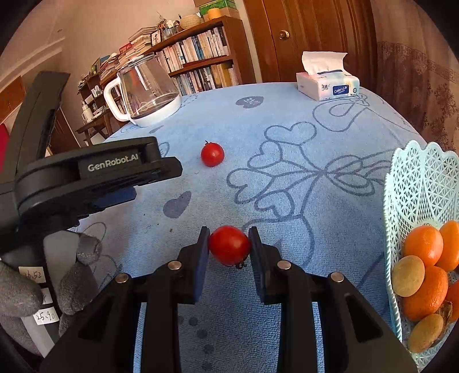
camera frame is x forward, y right, z down. where is the kettle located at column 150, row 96, in inches?

[14.8, -7.7, -9.2]

